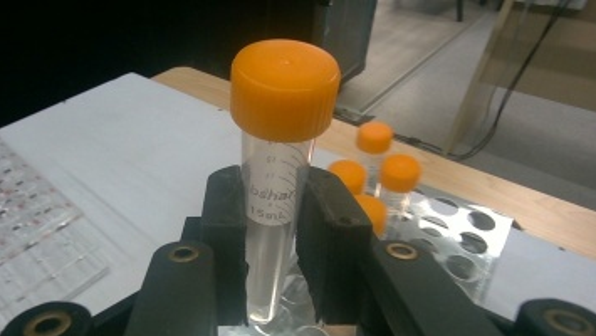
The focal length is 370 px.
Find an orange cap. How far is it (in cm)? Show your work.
Location: (286, 74)
Edge pixels: (232, 84), (334, 97)
Apparent span = √((334 − 232)² + (97 − 84)²) = 103 px
Physical span ≈ 1.8 cm
Depth = focal length × physical span ÷ apparent span = 370 × 1.8 ÷ 103 = 6.5 cm
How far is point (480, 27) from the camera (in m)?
2.764
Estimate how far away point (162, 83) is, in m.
0.617
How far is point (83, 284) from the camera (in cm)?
30.0
